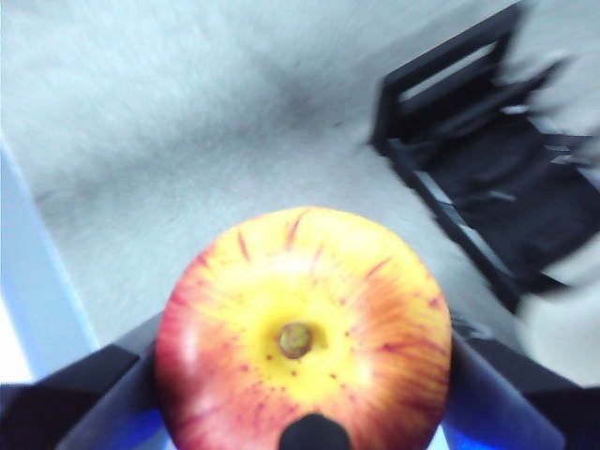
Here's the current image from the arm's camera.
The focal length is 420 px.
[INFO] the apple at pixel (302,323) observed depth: 3.3 in
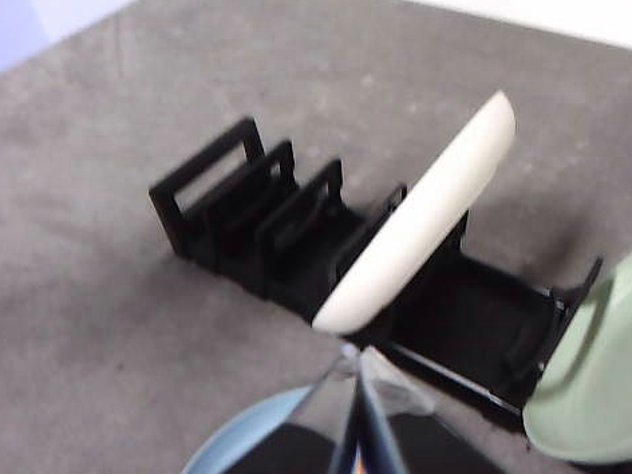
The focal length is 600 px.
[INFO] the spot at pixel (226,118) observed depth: 26.7 in
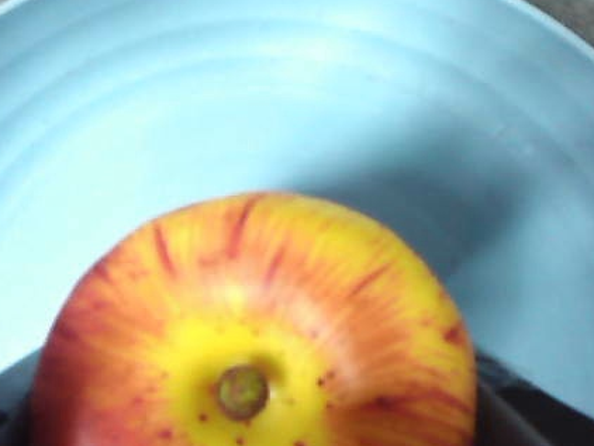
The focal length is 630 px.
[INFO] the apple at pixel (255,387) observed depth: 3.1 in
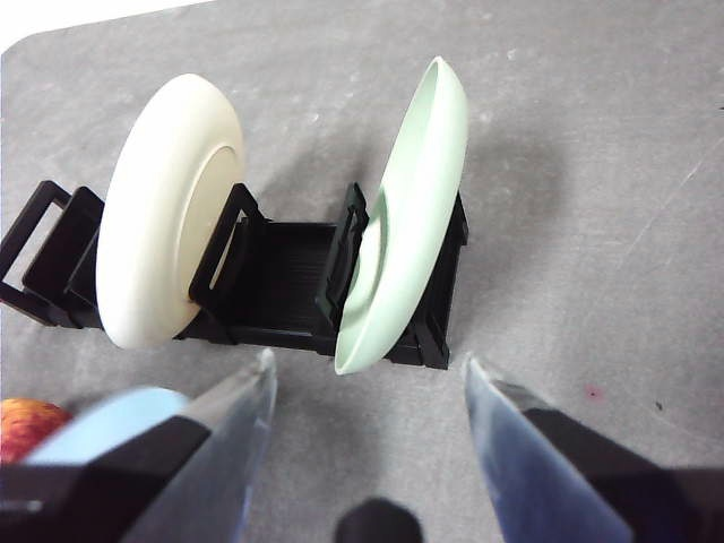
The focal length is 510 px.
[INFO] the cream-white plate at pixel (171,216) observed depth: 11.7 in
